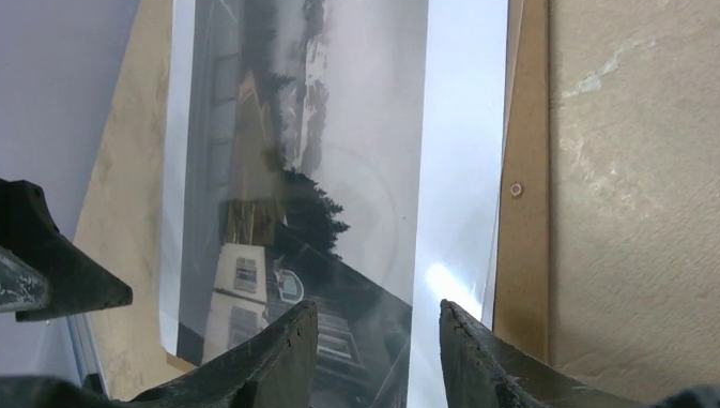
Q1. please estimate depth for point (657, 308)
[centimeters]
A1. 12.3 centimeters

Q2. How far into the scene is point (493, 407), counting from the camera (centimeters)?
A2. 7.0 centimeters

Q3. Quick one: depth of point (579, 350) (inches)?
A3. 5.4 inches

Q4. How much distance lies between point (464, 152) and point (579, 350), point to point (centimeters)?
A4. 7.8 centimeters

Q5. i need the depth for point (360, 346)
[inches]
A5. 7.9 inches

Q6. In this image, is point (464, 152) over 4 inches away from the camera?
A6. yes

